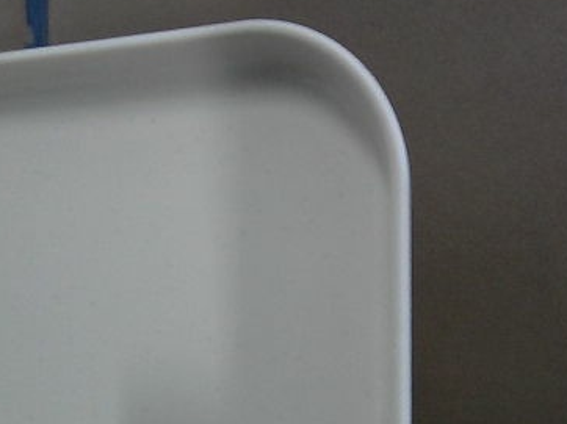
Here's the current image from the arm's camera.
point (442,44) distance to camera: 0.202 m
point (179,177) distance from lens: 0.196 m
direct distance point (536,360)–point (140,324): 0.105 m
